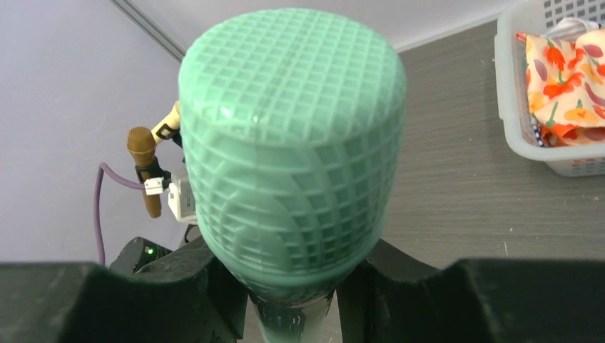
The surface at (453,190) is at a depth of 43.6 cm.
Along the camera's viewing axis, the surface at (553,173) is 37.1 cm out.
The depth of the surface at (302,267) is 7.2 cm.
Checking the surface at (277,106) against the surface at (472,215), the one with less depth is the surface at (277,106).
